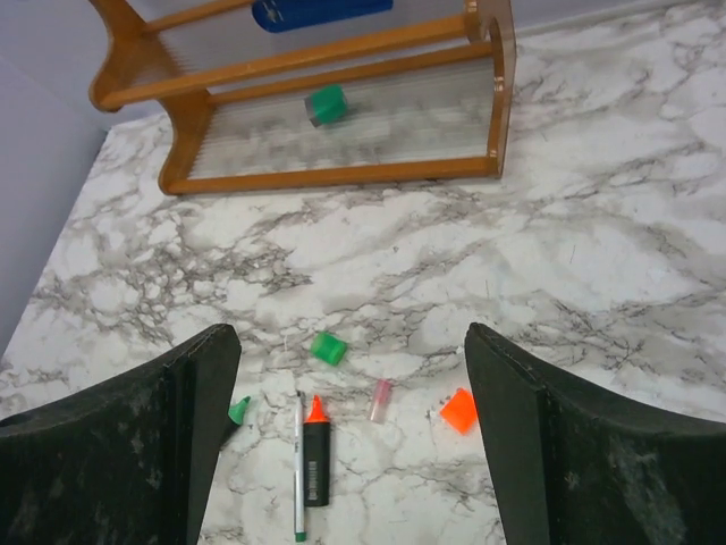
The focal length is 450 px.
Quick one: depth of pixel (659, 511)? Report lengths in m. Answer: 0.055 m
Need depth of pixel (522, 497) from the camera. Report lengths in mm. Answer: 95 mm
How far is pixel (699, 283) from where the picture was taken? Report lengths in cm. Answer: 35.8 cm
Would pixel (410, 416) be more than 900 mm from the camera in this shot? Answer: No
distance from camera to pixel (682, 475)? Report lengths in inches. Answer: 2.0 in
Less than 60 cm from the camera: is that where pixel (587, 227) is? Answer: Yes
